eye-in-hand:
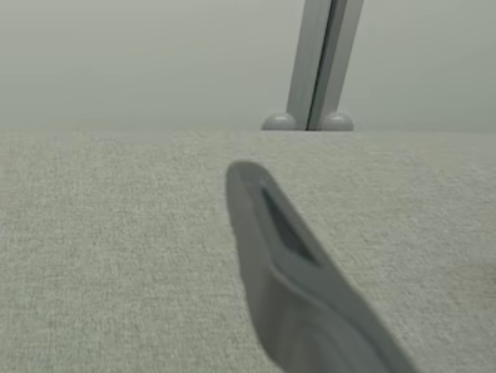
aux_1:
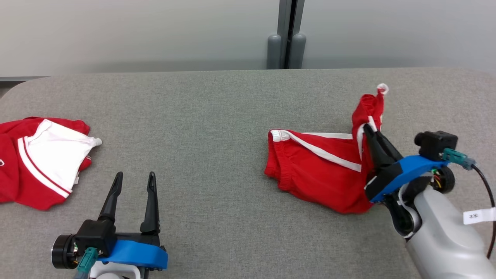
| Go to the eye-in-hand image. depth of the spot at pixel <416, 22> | 72.1 cm |
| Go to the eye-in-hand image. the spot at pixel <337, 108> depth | 76.3 cm |
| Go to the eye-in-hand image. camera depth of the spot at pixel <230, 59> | 69.6 cm |
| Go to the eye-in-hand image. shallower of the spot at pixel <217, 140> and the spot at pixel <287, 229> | the spot at pixel <287, 229> |
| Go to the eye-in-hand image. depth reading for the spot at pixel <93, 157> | 37.3 cm |
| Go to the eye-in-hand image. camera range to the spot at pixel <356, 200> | 35.9 cm |
